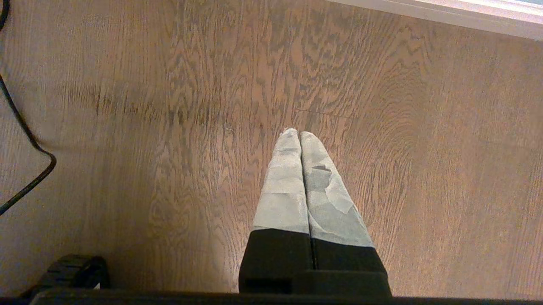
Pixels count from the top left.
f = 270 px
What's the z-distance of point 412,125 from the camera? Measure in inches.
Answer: Roughly 22.1 inches.
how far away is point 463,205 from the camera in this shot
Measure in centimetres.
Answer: Roughly 58.3 centimetres.
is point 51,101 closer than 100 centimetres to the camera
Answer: Yep.
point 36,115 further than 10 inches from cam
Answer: Yep.
